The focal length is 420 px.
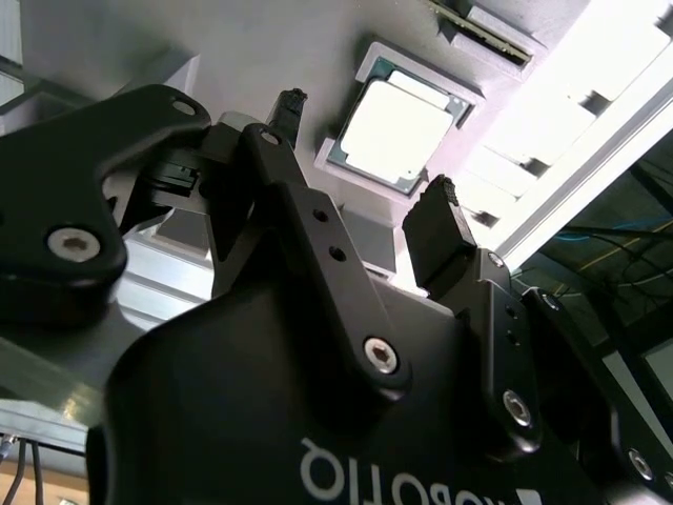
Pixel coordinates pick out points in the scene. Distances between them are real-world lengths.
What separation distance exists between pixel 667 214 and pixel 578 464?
140.8 centimetres

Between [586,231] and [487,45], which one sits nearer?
[487,45]

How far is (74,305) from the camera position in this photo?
62 millimetres

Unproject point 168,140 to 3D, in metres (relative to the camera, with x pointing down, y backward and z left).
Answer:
(-0.026, -0.099, 0.039)

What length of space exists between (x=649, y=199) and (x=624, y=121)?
3.906 feet

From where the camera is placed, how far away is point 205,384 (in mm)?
60

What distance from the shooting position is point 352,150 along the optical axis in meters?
0.20

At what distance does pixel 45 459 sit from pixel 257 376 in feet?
3.75

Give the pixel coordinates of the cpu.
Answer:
(399, 130)

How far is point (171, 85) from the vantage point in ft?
0.58

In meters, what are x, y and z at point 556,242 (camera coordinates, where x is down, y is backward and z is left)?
(-0.026, -1.252, -0.672)

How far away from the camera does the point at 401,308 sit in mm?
91

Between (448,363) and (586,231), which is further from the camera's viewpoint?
(586,231)

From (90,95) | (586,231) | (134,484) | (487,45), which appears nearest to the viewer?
(134,484)

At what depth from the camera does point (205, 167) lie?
110mm

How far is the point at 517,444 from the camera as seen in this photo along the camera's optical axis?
7.2 centimetres

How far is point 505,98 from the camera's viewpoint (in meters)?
0.19

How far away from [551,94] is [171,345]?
21.0 cm
